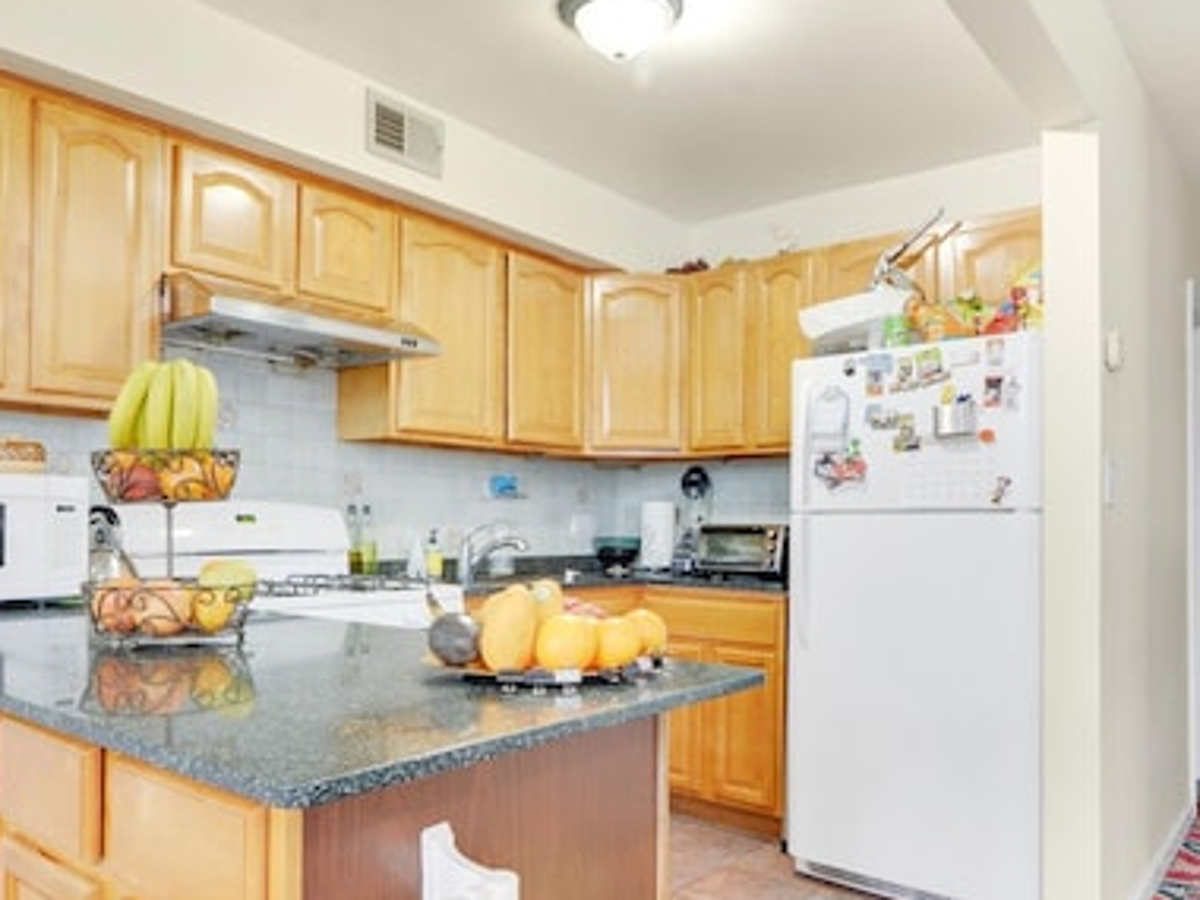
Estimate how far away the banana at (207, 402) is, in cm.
155.2
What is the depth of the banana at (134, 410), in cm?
152.7
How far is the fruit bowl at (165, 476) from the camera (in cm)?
150.1
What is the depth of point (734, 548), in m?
3.691
